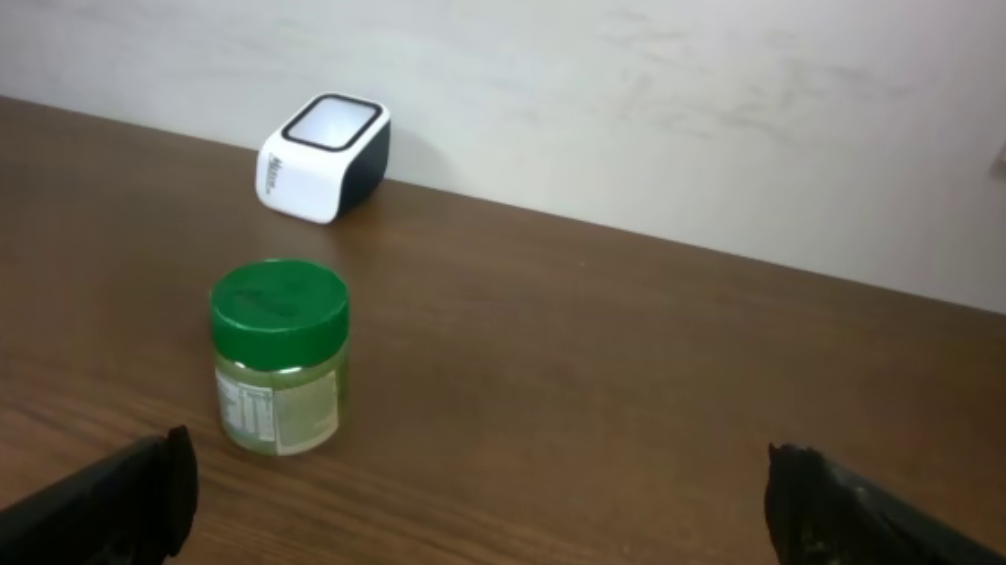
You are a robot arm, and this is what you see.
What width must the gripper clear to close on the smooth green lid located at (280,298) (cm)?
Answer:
6.1 cm.
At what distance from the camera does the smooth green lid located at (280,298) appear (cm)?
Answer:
28.0 cm.
